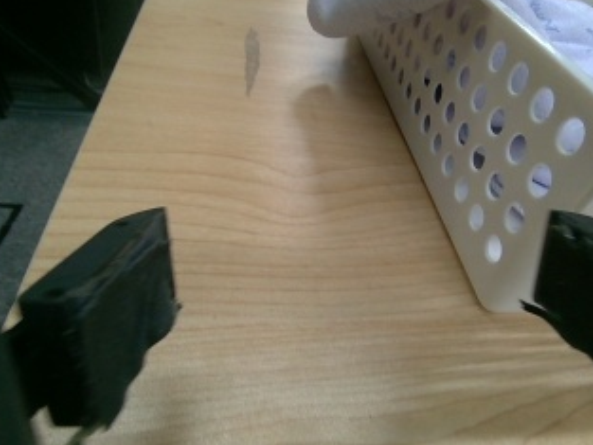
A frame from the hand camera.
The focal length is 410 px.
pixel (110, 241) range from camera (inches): 3.0
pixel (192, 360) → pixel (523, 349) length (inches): 4.3
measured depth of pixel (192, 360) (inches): 4.7
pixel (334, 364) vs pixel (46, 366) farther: pixel (334, 364)
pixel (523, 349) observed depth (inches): 5.4
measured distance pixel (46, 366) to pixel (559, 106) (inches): 5.0
